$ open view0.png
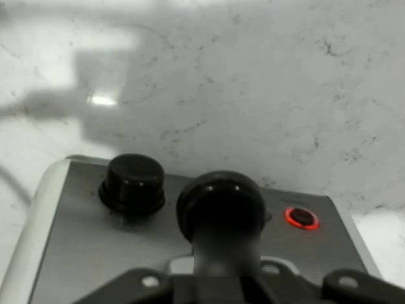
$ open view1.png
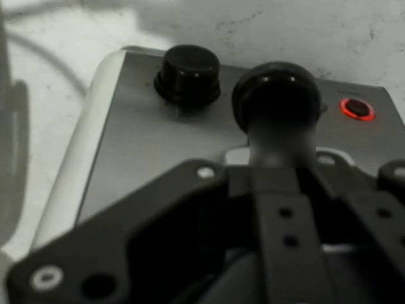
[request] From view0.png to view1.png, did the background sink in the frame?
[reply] no
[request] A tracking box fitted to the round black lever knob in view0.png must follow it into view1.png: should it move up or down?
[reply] up
